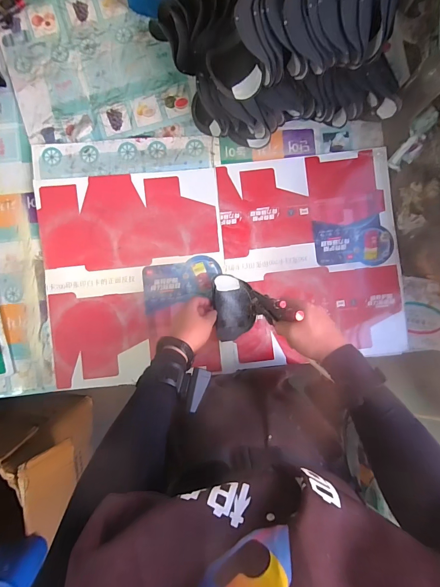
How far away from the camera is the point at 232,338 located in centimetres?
71.5

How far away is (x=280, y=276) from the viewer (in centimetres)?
72.9

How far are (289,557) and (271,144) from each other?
0.743m

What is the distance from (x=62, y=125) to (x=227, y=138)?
0.379 m

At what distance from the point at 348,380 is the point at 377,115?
23.81 inches

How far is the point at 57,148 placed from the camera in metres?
0.716

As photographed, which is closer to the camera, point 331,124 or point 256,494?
point 256,494

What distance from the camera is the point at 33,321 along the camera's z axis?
71.2 centimetres

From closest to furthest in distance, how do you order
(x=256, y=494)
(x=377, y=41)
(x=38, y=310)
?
(x=256, y=494) → (x=377, y=41) → (x=38, y=310)

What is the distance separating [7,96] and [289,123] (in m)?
0.650

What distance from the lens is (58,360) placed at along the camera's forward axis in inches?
27.98

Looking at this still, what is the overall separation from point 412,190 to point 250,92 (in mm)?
434

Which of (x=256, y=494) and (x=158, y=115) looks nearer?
(x=256, y=494)

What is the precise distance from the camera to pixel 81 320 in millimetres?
714

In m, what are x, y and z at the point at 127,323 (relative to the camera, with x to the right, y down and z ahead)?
(-0.209, 0.066, 0.718)

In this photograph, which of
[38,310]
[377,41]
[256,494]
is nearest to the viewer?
[256,494]

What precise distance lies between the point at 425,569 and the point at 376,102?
0.781 meters

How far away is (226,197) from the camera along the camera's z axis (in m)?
0.727

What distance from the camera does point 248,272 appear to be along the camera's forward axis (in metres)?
0.726

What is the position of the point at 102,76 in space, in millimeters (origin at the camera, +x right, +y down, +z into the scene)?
(-273, -502, 738)

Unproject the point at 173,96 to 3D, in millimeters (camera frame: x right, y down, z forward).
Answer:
(-108, -458, 743)

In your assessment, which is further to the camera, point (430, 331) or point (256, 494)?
point (430, 331)

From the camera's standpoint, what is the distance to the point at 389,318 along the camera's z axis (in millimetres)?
734
